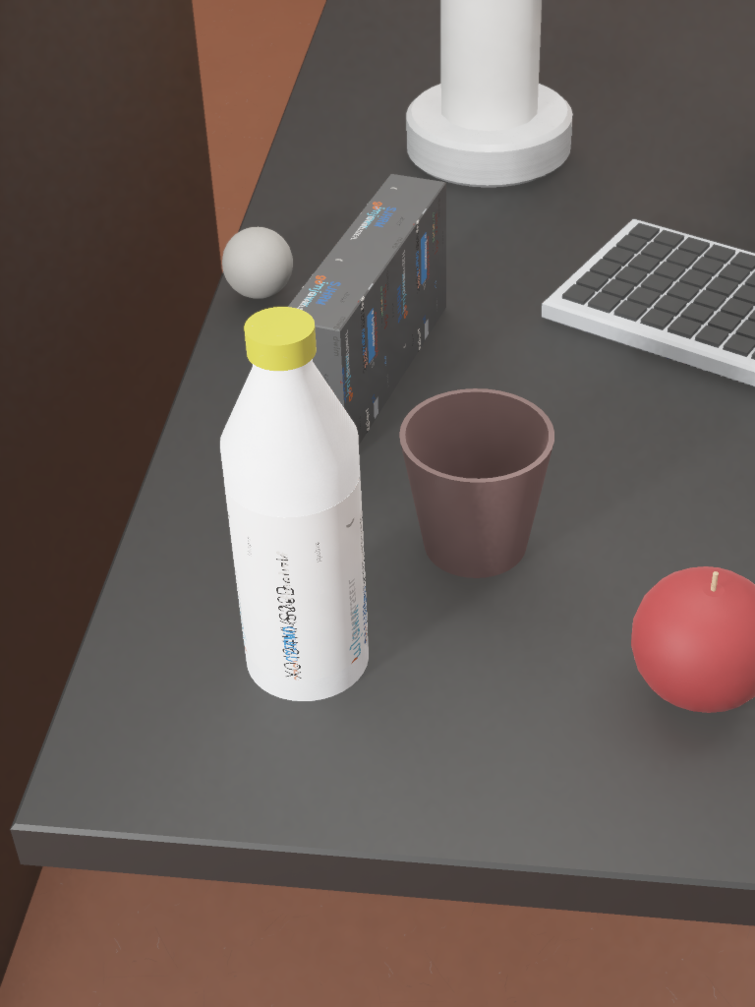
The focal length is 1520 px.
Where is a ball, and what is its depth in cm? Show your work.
Pixel: (258, 263)
Edges: (257, 227), (257, 298)
Size in pixels = 298 - 227 = 71 px
Physical size ≈ 4.7 cm
Distance = focal length × physical size / size in pixels = 1520 × 4.7 / 71 = 100.6 cm
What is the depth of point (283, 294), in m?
1.04
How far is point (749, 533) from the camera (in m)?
0.83
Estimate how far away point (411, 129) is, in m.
1.16
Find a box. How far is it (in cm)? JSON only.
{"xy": [379, 294], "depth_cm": 88.3}
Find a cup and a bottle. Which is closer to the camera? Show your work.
Cup: pixel (476, 447), depth ≈ 83.2 cm
Bottle: pixel (295, 516), depth ≈ 67.2 cm
Depths: 67.2 < 83.2
Answer: bottle
